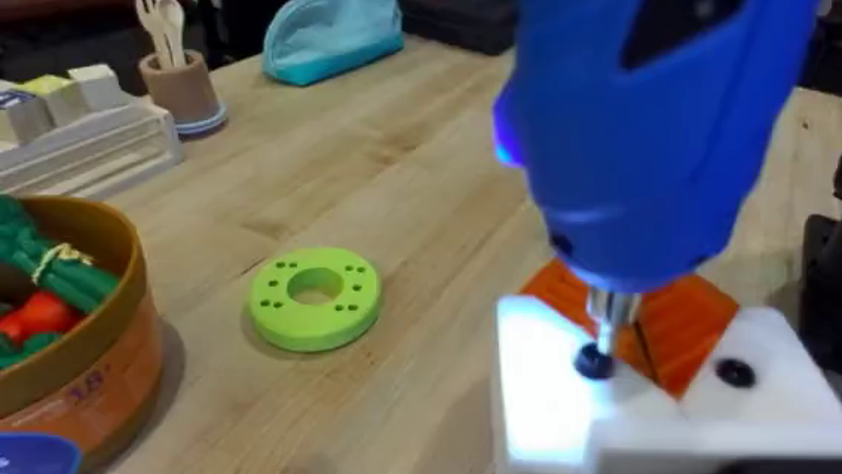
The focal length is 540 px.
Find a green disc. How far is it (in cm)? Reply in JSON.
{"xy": [305, 326], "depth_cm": 34.5}
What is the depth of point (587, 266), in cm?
11.4
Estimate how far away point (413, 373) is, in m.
0.34
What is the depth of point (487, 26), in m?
0.78
